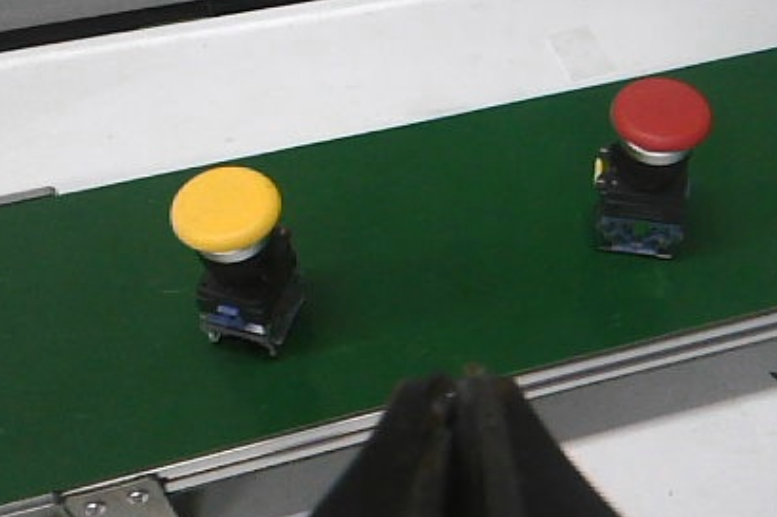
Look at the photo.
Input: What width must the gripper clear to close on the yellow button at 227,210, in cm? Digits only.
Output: 3.7
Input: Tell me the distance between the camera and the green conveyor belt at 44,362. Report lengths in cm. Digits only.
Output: 37.6
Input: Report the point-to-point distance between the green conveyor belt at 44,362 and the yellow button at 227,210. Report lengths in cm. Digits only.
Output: 11.6
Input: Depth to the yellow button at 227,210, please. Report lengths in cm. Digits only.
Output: 32.5
